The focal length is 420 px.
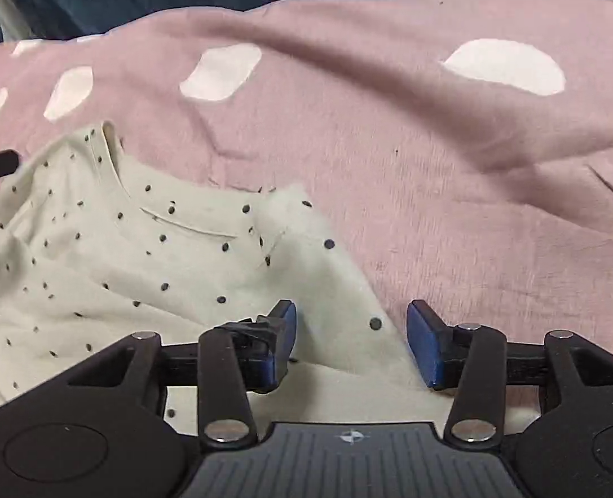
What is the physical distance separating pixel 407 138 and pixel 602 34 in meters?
0.130

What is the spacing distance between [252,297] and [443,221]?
3.42 inches

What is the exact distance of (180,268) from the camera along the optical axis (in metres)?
0.200

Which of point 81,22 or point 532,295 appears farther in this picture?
point 81,22

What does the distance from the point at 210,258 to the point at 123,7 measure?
1.148 m

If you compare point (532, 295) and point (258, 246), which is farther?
point (258, 246)

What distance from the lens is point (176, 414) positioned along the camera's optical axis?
14.8 centimetres

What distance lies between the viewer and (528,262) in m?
0.140

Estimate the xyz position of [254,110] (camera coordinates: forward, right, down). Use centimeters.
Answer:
(24.4, -3.2, -8.3)

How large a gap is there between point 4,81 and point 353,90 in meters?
0.549

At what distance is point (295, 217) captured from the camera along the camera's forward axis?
0.171 meters

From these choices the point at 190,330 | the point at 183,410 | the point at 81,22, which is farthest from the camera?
the point at 81,22

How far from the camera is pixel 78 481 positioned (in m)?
0.045

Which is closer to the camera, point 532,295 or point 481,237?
point 532,295

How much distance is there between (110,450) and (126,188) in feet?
0.736

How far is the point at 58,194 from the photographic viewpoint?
0.904 ft

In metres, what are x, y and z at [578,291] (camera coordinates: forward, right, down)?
(0.121, 0.091, 0.017)

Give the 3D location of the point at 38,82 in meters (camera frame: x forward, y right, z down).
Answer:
(0.409, -0.335, -0.190)

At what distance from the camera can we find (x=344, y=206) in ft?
0.627

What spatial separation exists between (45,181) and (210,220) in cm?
18.9

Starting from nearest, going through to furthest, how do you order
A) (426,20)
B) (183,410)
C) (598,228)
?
(598,228)
(183,410)
(426,20)

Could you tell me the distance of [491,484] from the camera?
45 mm

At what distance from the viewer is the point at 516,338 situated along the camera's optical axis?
13.1 cm
